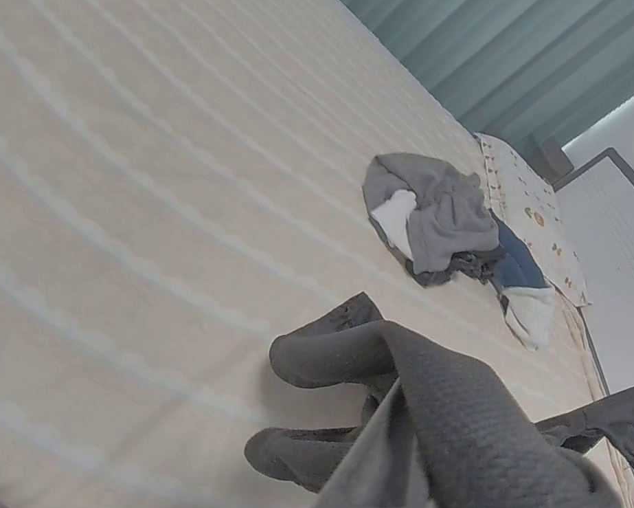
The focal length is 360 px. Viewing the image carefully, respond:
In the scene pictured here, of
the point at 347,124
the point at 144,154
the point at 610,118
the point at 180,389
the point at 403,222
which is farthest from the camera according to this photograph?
the point at 610,118

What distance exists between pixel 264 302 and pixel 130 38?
366mm

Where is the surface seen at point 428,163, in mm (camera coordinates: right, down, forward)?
(191, -158, 590)

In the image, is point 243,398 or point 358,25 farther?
point 358,25

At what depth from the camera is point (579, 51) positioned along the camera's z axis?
1.146 metres

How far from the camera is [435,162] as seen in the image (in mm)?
591

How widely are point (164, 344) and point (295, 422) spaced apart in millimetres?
127

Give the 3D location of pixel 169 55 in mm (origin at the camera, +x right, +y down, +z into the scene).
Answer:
(-213, -248, 439)

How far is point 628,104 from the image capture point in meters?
1.172

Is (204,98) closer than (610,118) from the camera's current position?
Yes

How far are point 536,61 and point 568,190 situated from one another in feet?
2.107

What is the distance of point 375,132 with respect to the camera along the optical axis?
2.400 feet

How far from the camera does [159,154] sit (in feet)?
1.218

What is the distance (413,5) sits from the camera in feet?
4.229

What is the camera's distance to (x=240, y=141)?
18.05 inches

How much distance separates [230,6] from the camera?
0.595 meters

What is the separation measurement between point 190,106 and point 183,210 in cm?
15.3

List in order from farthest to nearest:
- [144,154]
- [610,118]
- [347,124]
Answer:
[610,118]
[347,124]
[144,154]

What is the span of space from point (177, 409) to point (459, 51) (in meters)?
1.656

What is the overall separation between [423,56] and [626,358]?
1.467 meters

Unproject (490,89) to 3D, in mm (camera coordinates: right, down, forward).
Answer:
(787, -775, 1422)

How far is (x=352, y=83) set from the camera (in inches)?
31.16

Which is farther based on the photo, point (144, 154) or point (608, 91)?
point (608, 91)
